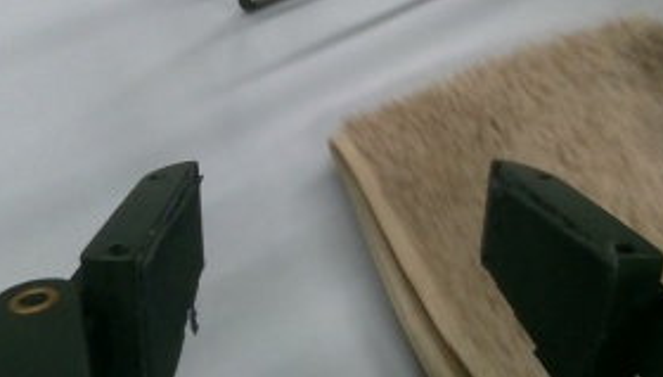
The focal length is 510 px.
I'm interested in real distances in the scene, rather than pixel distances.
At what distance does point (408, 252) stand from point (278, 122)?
6.0 cm

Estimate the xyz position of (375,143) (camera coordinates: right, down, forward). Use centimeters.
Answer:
(1.3, -1.4, 15.8)

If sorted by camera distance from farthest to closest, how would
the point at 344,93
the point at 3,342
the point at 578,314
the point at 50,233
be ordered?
1. the point at 344,93
2. the point at 50,233
3. the point at 578,314
4. the point at 3,342

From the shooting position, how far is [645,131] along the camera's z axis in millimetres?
171

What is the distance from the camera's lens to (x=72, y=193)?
146 mm

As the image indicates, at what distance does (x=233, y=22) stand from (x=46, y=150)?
0.077m

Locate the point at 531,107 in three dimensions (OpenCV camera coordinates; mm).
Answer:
(63, -26, 168)

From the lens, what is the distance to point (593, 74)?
0.571 feet

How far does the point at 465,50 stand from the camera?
191 millimetres

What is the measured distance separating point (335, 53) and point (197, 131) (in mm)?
57

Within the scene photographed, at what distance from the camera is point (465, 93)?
168mm

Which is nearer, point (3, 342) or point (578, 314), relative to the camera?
point (3, 342)

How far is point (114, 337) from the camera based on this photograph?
67 millimetres

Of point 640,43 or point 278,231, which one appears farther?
point 640,43

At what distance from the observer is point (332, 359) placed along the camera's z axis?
0.141 m

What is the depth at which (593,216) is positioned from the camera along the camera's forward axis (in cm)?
7.9

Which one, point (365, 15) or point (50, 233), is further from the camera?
point (365, 15)

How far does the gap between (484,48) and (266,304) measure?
12.3cm

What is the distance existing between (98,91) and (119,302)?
0.381ft

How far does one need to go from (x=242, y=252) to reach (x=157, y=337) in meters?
0.076

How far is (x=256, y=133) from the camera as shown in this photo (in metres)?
0.164

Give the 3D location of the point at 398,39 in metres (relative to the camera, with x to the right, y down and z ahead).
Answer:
(0.024, -0.055, 0.188)

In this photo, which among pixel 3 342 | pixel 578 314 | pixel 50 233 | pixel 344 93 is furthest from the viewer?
pixel 344 93
